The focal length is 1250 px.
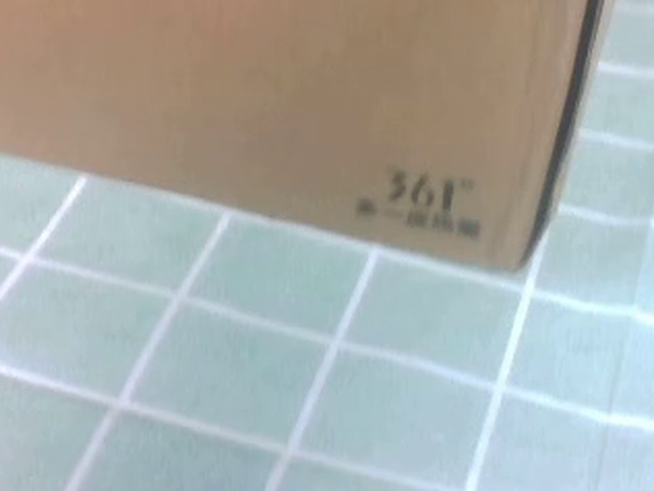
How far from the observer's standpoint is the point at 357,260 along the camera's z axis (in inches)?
15.00

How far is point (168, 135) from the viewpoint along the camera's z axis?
0.361 metres

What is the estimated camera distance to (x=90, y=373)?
34.9cm

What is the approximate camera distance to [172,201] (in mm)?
394

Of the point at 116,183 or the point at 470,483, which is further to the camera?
the point at 116,183

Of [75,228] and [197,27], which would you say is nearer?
[197,27]

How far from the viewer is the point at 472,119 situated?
1.082 ft

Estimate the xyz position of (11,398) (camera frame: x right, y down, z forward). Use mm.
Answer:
(-84, 41, 342)

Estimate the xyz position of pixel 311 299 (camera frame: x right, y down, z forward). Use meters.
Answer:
(-0.005, 0.016, 0.370)

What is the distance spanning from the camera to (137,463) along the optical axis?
33.0cm

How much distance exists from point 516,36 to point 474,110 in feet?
0.084

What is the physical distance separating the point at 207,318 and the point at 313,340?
32mm

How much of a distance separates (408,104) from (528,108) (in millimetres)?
32

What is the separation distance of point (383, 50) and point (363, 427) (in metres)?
0.102

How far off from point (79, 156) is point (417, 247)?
107 mm

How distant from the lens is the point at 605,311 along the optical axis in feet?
1.216

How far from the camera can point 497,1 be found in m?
0.302

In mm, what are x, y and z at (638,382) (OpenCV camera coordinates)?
(89, 39, 353)

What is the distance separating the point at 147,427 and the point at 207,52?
0.100m

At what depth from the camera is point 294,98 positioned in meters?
0.334
